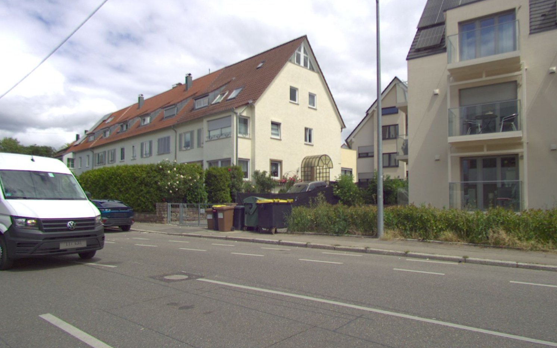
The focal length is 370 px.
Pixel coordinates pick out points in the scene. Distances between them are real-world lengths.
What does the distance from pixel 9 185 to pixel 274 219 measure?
843 cm

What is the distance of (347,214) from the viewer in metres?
13.2

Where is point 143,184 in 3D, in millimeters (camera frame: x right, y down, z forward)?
(-7703, 612, 21054)

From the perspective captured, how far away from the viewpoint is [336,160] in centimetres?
3305

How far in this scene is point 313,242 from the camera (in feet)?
39.3

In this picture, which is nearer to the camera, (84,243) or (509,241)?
(84,243)

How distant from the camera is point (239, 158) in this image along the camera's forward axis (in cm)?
2550

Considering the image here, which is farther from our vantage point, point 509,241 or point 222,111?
point 222,111

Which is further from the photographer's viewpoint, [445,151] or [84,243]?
[445,151]

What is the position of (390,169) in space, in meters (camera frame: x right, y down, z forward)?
(11.03, -0.41, 36.86)

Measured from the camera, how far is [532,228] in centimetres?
1010

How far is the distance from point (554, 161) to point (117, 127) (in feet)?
145

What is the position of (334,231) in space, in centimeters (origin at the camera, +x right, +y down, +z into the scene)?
(203, 204, 1354)

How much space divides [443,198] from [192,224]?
38.1 feet

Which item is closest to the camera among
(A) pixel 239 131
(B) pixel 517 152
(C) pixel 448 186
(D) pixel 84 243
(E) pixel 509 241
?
(D) pixel 84 243

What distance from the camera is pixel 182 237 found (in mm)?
15144

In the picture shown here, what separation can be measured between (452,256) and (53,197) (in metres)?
9.85

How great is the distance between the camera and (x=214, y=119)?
26.9m

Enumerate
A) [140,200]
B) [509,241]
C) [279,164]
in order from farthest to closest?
[279,164], [140,200], [509,241]

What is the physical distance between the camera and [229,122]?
2585 centimetres

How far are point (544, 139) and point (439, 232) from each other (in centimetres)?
594

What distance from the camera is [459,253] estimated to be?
9.57m

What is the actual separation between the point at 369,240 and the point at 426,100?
7554 mm
